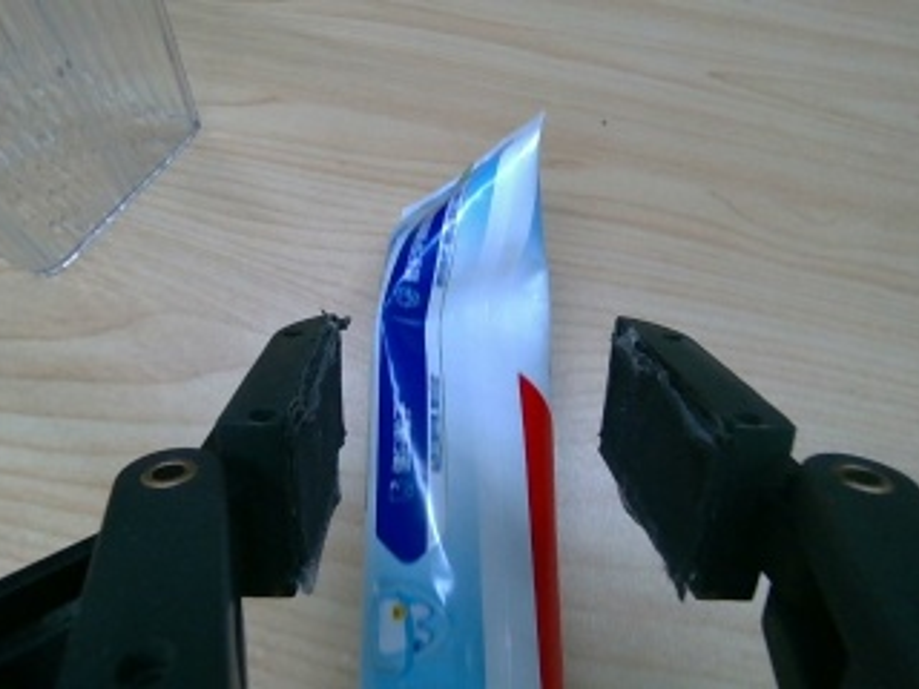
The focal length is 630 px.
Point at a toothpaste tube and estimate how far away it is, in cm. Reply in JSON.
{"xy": [460, 500], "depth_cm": 12.5}
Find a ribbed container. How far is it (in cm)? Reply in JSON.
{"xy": [7, 113], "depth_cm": 15.5}
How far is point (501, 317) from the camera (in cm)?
15.3
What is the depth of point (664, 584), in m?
0.150
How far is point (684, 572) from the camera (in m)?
0.078
